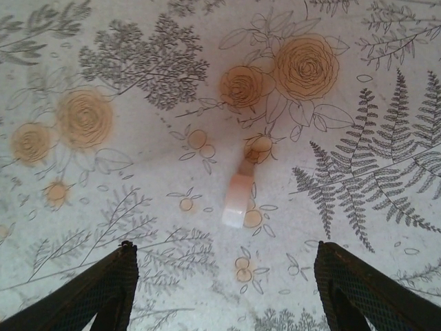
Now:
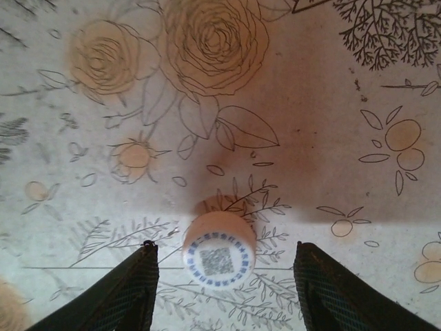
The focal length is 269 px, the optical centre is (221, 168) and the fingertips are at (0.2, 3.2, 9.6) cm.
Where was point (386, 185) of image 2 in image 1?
[200, 170]
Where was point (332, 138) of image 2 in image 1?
[160, 151]
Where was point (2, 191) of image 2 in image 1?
out of view
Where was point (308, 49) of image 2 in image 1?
[132, 109]
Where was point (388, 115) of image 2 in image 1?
[185, 130]
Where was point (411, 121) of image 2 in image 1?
[198, 130]
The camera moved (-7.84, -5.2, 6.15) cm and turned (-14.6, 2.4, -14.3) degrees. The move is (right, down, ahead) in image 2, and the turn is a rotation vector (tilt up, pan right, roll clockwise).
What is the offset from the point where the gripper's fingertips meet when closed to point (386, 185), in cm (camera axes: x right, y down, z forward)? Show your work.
Same point in image 1: (200, 170)
Lens distortion: small
With the camera's turn undone = (200, 170) rotated by (14.6, -2.4, 14.3) degrees = (197, 94)
Shift in x = 197 - 386 = -189 px
Pixels from centre = 197 - 221 = -24 px
Depth = (focal length * move right - pixels from centre * move ahead) / shift = (269 * (-7.84) - (-24) * 6.15) / (-189) = (-2108.96 - (-147.6)) / (-189) = -1961.36 / (-189) = 10.4 cm
Right of the camera = (x - centre x) * depth / focal length = (386 - 221) * 10.4 / 269 = 6.4 cm
Down from the camera = (y - centre y) * depth / focal length = (185 - 168) * 10.4 / 269 = 0.7 cm
Offset = (right, down, depth) - fingertips = (6.4, 0.7, 10.4) - (0.2, 3.2, 9.6) = (6.2, -2.5, 0.8) cm
If I closed now, would that point be between the fingertips? no
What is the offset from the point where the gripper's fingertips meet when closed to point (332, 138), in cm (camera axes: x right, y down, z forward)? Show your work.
Same point in image 1: (160, 151)
Lens distortion: small
With the camera's turn undone = (160, 151) rotated by (14.6, -2.4, 14.3) degrees = (160, 62)
Shift in x = 160 - 332 = -172 px
Pixels from centre = 160 - 221 = -61 px
Depth = (focal length * move right - pixels from centre * move ahead) / shift = (269 * (-7.84) - (-61) * 6.15) / (-172) = (-2108.96 - (-375.15)) / (-172) = -1733.81 / (-172) = 10.1 cm
Right of the camera = (x - centre x) * depth / focal length = (332 - 221) * 10.1 / 269 = 4.2 cm
Down from the camera = (y - centre y) * depth / focal length = (138 - 168) * 10.1 / 269 = -1.1 cm
Offset = (right, down, depth) - fingertips = (4.2, -1.1, 10.1) - (0.2, 3.2, 9.6) = (4.0, -4.3, 0.5) cm
If I closed now, would that point be between the fingertips? no
